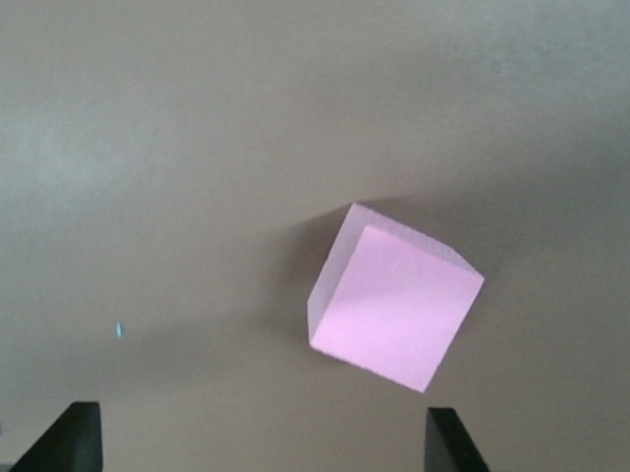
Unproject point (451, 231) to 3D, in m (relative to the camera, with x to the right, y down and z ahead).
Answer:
(0.074, -0.003, 0.301)

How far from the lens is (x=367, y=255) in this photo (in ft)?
0.792

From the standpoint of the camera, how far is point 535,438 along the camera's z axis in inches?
13.02

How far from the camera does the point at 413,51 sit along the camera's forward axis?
280 mm

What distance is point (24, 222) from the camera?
11.49 inches

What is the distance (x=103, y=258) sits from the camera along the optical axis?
0.298 metres

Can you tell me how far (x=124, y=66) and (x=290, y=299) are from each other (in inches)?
5.94

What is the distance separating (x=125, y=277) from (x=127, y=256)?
0.48 inches

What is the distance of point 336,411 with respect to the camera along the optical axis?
1.058 ft

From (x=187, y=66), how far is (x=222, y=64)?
0.018 meters

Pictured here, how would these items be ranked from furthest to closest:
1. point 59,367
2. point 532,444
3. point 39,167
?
point 532,444 > point 59,367 > point 39,167

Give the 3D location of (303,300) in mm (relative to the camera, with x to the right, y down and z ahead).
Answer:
(-7, 36, 307)

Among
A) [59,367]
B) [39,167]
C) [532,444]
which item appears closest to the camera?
[39,167]

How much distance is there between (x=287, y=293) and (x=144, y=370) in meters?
0.094

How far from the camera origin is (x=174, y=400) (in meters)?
0.317

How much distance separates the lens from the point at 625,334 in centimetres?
31.8

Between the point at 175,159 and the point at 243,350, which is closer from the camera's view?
the point at 175,159

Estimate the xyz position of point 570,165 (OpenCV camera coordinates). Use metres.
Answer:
(0.136, -0.038, 0.296)

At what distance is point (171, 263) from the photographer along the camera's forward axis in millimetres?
300

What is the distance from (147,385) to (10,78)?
0.596ft

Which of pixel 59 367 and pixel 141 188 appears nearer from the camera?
pixel 141 188

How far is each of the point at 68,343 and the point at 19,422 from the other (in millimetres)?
60
